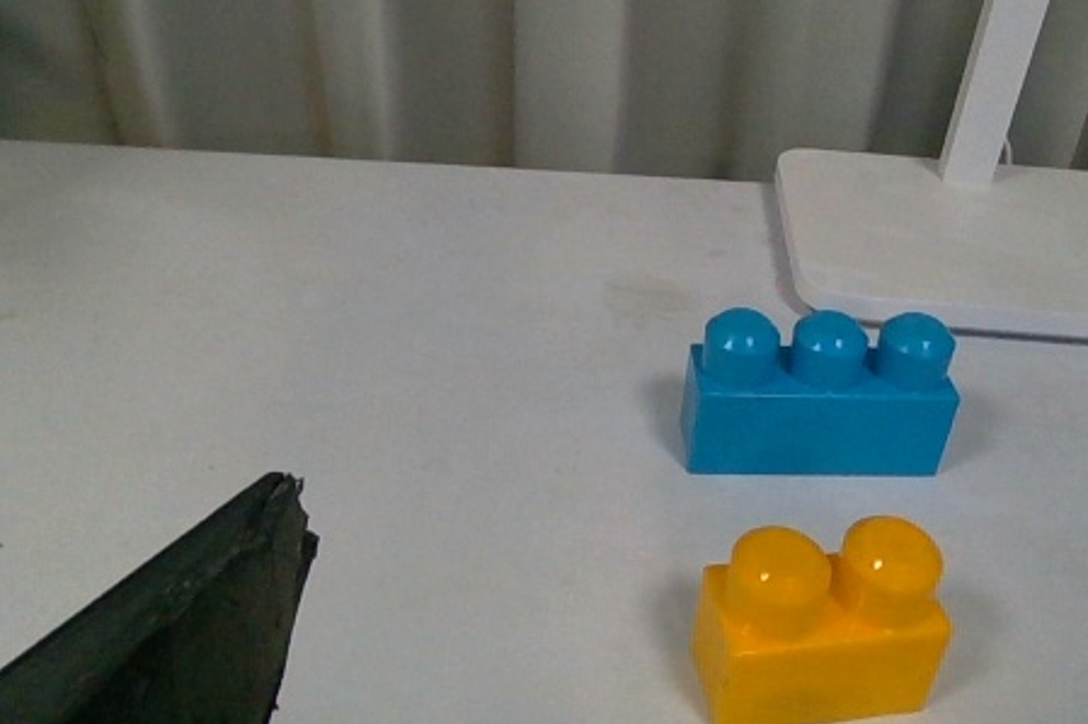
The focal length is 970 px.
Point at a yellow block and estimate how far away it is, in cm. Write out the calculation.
Location: (808, 638)
Edges: (694, 639), (939, 605)
Size in the image = √((939 − 694)² + (639 − 605)²) = 247 px
Real size ≈ 7.0 cm
Distance = focal length × real size / size in the image = 970 × 7.0 / 247 = 27.5 cm
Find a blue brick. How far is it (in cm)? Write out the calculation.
Location: (825, 403)
Edges: (820, 311), (820, 473)
Size in the image = 473 − 311 = 162 px
Real size ≈ 6.3 cm
Distance = focal length × real size / size in the image = 970 × 6.3 / 162 = 37.7 cm
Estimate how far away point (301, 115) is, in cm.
67.1
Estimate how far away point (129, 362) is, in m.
0.411
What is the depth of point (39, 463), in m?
0.358
